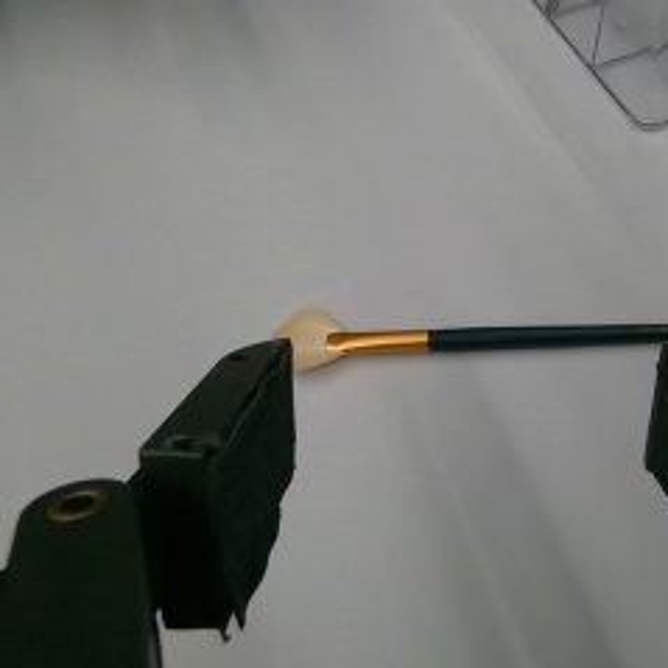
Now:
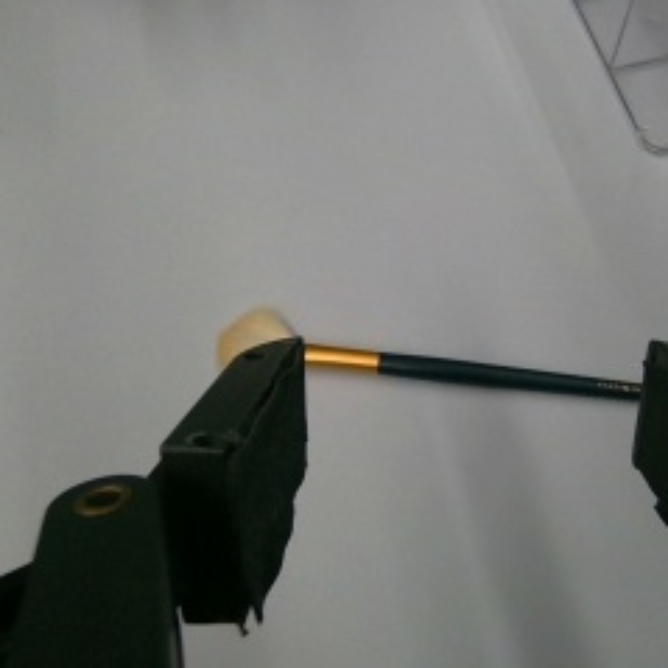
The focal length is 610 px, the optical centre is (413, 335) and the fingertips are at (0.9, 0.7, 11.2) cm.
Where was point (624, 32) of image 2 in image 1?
[599, 37]
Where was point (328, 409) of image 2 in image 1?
[381, 392]
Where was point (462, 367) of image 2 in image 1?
[508, 332]
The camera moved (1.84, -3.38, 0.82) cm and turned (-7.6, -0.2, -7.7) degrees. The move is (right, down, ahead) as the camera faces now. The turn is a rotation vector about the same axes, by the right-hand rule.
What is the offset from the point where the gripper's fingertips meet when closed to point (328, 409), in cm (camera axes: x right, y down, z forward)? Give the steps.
Match in image 1: (381, 392)
Lens distortion: small
Without the rotation = (381, 392) rotated by (7.6, 0.2, 7.7) degrees = (381, 307)
Shift in y = 307 - 409 = -102 px
Pixels from centre = 307 - 335 = -28 px
Depth = (focal length * move down - pixels from centre * move ahead) / shift = (610 * (-3.38) - (-28) * 0.82) / (-102) = (-2061.8 - (-22.96)) / (-102) = -2038.84 / (-102) = 20.0 cm
Right of the camera = (x - centre x) * depth / focal length = (328 - 413) * 20.0 / 610 = -2.8 cm
Down from the camera = (y - centre y) * depth / focal length = (409 - 335) * 20.0 / 610 = 2.4 cm
Offset = (right, down, depth) - fingertips = (-2.8, 2.4, 20.0) - (0.9, 0.7, 11.2) = (-3.7, 1.7, 8.8) cm
Between the fingers? no
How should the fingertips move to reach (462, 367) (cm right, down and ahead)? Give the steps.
Match in image 1: (508, 332)
Lens distortion: small
Without the rotation = (508, 332) rotated by (7.6, 0.2, 7.7) degrees = (516, 264)
Shift in y = 264 - 367 = -103 px
Pixels from centre = 264 - 335 = -71 px
Depth = (focal length * move down - pixels from centre * move ahead) / shift = (610 * (-3.38) - (-71) * 0.82) / (-103) = (-2061.8 - (-58.22)) / (-103) = -2003.58 / (-103) = 19.5 cm
Right of the camera = (x - centre x) * depth / focal length = (462 - 413) * 19.5 / 610 = 1.6 cm
Down from the camera = (y - centre y) * depth / focal length = (367 - 335) * 19.5 / 610 = 1.0 cm
Offset = (right, down, depth) - fingertips = (1.6, 1.0, 19.5) - (0.9, 0.7, 11.2) = (0.7, 0.3, 8.3) cm
Between the fingers? no
